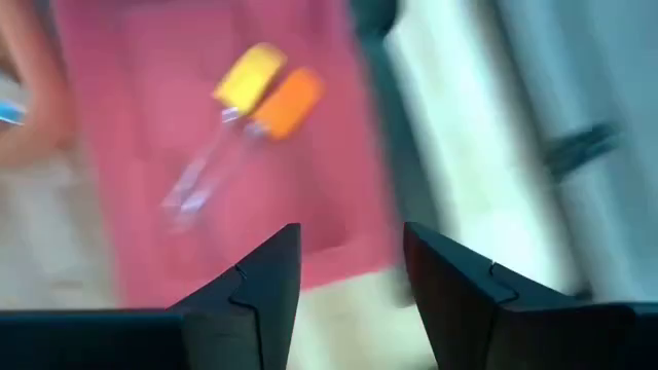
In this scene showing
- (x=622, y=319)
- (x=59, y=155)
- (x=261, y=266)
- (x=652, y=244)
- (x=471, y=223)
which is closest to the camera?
(x=622, y=319)

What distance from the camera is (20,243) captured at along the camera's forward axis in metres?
0.26

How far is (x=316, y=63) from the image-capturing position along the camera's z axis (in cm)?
30.5

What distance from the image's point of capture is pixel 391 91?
0.31m

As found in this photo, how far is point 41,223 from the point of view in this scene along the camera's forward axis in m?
0.26

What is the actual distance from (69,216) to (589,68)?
528mm

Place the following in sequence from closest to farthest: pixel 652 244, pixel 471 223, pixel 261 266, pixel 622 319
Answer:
pixel 622 319 → pixel 261 266 → pixel 471 223 → pixel 652 244

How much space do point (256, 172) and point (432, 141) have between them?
171mm

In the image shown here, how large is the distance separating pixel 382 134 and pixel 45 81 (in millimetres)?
262

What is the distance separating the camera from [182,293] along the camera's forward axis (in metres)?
0.28

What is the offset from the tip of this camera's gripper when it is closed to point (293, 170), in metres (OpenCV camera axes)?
(-0.041, -0.029, 0.191)

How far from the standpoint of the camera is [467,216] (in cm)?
33.2

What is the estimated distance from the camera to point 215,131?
0.29m

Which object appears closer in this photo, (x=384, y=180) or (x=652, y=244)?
(x=384, y=180)

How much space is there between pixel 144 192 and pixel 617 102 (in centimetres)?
49.5

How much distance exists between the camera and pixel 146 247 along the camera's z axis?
0.27m

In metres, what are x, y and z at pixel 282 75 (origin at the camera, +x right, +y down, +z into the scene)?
(-0.040, -0.095, 0.300)

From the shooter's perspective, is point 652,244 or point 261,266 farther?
point 652,244

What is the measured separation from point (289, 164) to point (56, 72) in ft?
0.62

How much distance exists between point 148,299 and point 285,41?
25.1cm

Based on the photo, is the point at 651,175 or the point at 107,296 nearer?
the point at 107,296

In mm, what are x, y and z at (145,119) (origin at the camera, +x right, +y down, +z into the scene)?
(-151, -51, 277)

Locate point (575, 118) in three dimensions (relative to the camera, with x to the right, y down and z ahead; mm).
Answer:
(269, -68, 358)

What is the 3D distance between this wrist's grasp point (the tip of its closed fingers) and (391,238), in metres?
0.21

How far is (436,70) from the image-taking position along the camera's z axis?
33.0 cm

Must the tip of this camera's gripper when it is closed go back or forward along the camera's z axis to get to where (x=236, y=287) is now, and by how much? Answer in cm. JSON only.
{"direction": "back", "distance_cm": 4.5}

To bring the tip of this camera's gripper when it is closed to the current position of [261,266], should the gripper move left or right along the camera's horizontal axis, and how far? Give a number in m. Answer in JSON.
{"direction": "left", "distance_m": 0.025}
